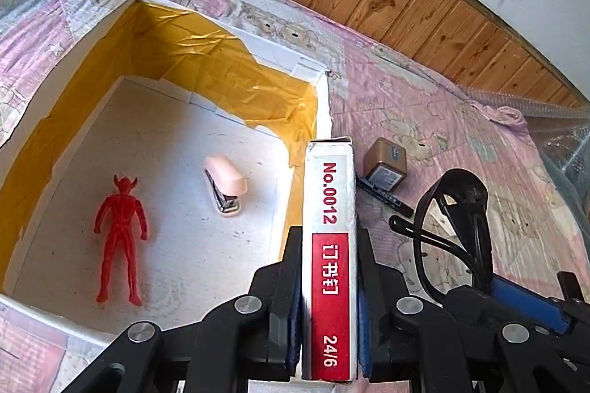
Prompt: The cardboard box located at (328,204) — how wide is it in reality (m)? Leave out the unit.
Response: 0.014

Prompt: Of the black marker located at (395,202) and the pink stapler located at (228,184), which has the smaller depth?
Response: pink stapler

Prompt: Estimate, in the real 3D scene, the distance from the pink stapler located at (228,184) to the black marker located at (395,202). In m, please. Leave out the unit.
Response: 0.233

